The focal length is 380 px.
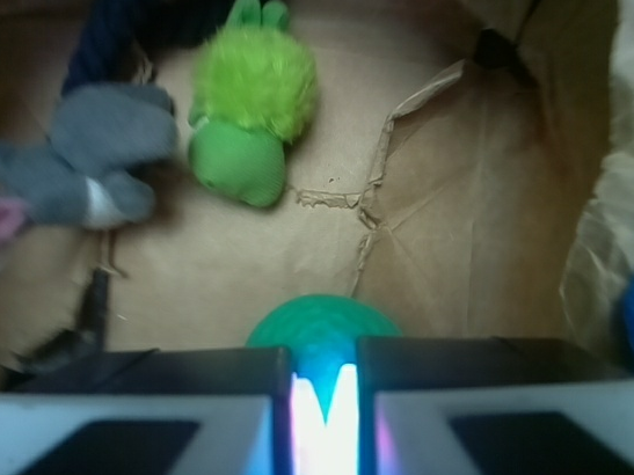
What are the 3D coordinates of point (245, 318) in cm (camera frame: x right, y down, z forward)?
(-3.1, 3.5, 16.4)

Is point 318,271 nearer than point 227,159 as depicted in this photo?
No

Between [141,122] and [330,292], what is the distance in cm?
9.9

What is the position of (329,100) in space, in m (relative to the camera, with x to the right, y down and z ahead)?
(0.006, -0.060, 0.166)

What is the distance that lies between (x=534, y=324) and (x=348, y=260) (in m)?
0.086

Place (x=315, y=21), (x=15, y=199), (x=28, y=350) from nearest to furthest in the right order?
(x=15, y=199)
(x=28, y=350)
(x=315, y=21)

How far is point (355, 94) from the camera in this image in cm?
16.7

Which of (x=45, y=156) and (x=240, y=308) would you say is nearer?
(x=45, y=156)

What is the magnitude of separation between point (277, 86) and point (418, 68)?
0.073m

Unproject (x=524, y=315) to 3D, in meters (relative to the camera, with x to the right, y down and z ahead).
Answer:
(0.091, 0.034, 0.165)

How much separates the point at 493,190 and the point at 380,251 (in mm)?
57

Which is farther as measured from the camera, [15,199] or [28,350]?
[28,350]

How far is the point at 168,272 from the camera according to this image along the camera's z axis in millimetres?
162

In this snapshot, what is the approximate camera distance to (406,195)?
0.168 m

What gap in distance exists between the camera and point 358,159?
6.58 inches

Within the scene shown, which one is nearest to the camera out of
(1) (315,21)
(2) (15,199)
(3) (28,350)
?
(2) (15,199)

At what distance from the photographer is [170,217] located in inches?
6.36

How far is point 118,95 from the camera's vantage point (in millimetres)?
119

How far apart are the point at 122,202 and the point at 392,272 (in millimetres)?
111

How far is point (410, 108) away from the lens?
145 millimetres

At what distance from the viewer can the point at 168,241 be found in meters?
0.162

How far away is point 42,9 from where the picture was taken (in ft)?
0.509

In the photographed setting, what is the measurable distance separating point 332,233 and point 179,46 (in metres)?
0.104
